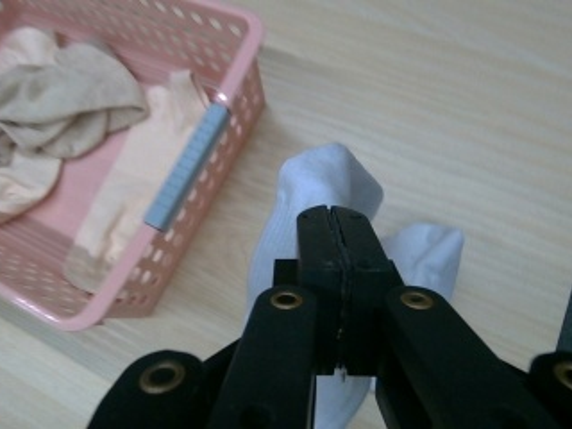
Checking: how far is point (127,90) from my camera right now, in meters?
approximately 0.312m

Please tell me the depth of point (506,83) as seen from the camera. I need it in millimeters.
approximately 299mm

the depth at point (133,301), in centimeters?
approximately 24.4cm

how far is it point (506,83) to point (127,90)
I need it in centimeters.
approximately 30.0cm

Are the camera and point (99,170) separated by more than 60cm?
nope

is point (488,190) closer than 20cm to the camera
nope

